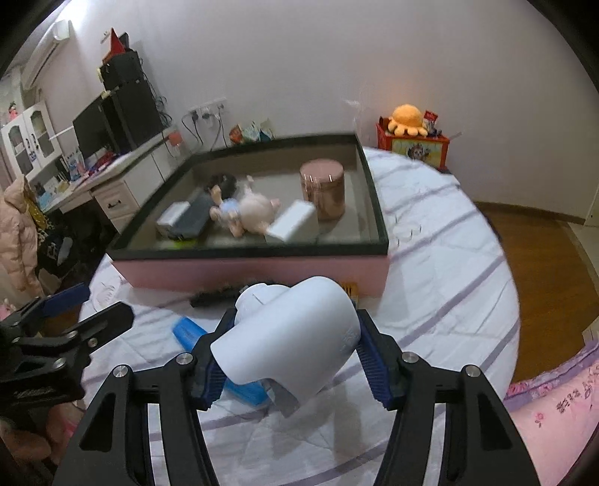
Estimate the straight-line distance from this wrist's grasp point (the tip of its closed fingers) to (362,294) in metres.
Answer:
0.07

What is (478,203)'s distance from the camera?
3.909 feet

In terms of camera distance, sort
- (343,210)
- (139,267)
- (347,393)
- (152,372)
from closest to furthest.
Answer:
(152,372) < (347,393) < (139,267) < (343,210)

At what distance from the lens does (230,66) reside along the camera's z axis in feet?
2.80

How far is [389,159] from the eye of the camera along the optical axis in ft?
1.11

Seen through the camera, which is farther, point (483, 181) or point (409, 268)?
point (483, 181)

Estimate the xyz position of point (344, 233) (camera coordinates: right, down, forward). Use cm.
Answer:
(5.0, -2.3, 23.4)

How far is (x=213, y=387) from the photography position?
0.07 meters

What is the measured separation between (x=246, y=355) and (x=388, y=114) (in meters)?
1.26

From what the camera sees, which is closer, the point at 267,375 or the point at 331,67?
the point at 267,375

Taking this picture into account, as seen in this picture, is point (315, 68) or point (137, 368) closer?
point (137, 368)

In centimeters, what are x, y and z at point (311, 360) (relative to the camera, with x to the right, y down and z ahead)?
(0.6, 3.8, 7.9)

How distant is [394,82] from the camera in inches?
32.29

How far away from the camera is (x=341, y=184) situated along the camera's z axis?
221 millimetres

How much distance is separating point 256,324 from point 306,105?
120.9cm

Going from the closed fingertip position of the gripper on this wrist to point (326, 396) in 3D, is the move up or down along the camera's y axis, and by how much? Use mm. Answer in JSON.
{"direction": "down", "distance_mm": 57}

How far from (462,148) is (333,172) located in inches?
51.77

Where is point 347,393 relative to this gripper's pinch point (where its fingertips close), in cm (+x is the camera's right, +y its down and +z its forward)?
(3.4, 5.4, 0.2)

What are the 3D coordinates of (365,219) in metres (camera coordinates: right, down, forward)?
(0.077, -0.040, 0.244)

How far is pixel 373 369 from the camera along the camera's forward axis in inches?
3.18

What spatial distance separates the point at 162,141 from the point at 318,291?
137.8 centimetres

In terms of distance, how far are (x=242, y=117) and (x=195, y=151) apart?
0.38m

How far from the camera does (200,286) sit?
205 mm

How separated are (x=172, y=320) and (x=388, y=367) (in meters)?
0.20

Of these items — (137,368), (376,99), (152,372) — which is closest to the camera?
(152,372)

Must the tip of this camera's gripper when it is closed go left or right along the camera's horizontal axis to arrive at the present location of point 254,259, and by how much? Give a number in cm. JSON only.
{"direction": "left", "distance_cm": 3.1}

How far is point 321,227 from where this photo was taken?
245 mm
